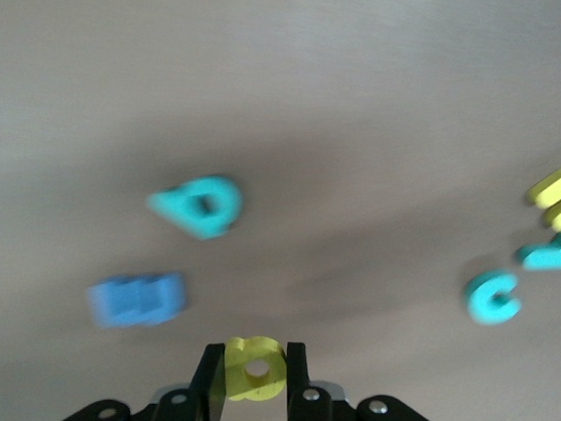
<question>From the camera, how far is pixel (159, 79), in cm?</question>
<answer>16.3</answer>
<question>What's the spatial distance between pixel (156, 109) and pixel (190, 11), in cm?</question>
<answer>4.1</answer>
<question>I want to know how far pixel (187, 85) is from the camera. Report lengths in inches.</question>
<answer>6.5</answer>
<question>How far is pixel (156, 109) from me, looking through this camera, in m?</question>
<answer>0.167</answer>
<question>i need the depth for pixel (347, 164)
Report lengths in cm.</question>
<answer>17.3</answer>
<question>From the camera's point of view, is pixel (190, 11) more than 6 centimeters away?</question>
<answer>yes</answer>
